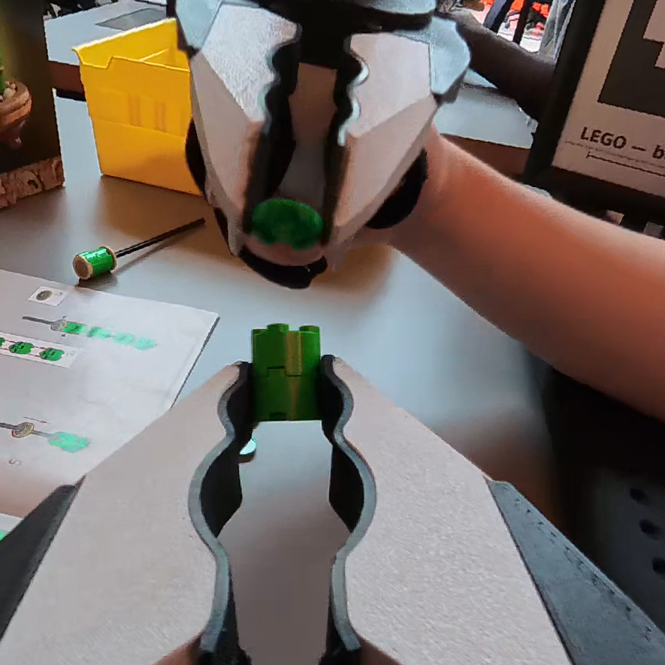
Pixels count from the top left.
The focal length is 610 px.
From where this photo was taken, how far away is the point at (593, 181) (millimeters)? Maybe 676 millimeters.
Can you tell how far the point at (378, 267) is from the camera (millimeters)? Approximately 509 millimeters.
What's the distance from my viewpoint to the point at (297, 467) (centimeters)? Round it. The camera is 30 centimeters from the point at (297, 467).
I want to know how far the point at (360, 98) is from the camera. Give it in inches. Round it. Roughly 7 inches.
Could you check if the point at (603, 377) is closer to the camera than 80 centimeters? Yep.
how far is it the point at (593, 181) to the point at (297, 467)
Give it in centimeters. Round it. roughly 52 centimeters
